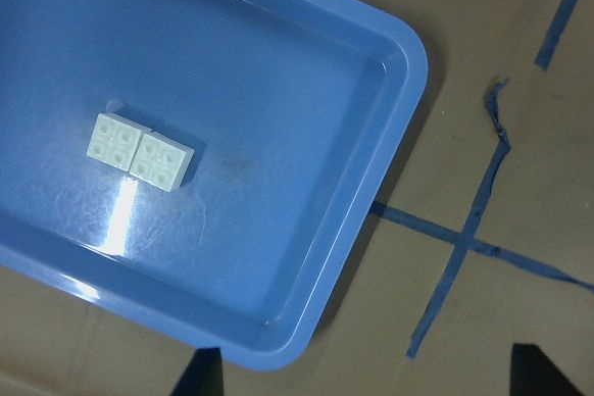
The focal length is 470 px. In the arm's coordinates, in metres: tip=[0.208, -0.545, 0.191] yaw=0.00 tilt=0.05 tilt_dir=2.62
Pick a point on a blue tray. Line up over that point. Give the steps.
Blue tray: pixel (291, 83)
Where the gripper would land: (356, 238)
Offset right in the image ≈ -0.045 m
Offset up in the image ≈ 0.116 m
Image right, in the arm's axes = (cos(yaw), sin(yaw)) = (cos(0.00), sin(0.00)) = (1.000, 0.000)
Image up, in the arm's axes = (-sin(yaw), cos(yaw)) = (0.000, 1.000)
Move = offset right × image right + offset up × image up = -0.045 × (1.000, 0.000) + 0.116 × (0.000, 1.000) = (-0.045, 0.116) m
New position = tip + move = (0.208, -0.545) + (-0.045, 0.116) = (0.163, -0.429) m
Distance to move = √((-0.045)² + 0.116²) = 0.124 m
Lined up before moving (within 0.02 m)? 0.124 ≥ 0.02, so no
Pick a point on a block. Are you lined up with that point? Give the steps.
Block: pixel (161, 159)
Where the gripper would land: (356, 238)
Offset right in the image ≈ -0.136 m
Offset up in the image ≈ 0.064 m
Image right, in the arm's axes = (cos(yaw), sin(yaw)) = (cos(0.00), sin(0.00)) = (1.000, 0.000)
Image up, in the arm's axes = (-sin(yaw), cos(yaw)) = (0.000, 1.000)
Move = offset right × image right + offset up × image up = -0.136 × (1.000, 0.000) + 0.064 × (0.000, 1.000) = (-0.136, 0.064) m
New position = tip + move = (0.208, -0.545) + (-0.136, 0.064) = (0.072, -0.481) m
Distance to move = √((-0.136)² + 0.064²) = 0.150 m
Lined up (within 0.02 m)? 0.150 ≥ 0.02, so no
